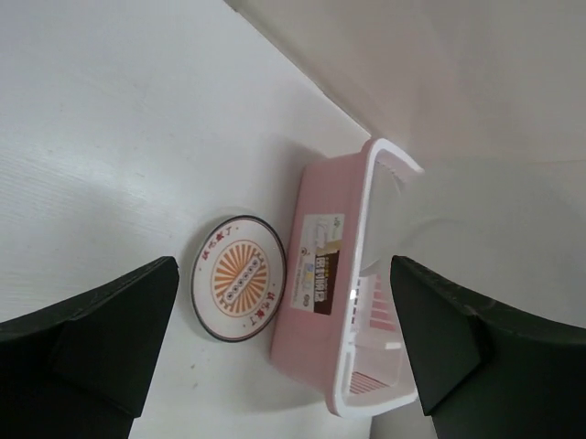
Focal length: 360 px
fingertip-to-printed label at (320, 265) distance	393 millimetres.
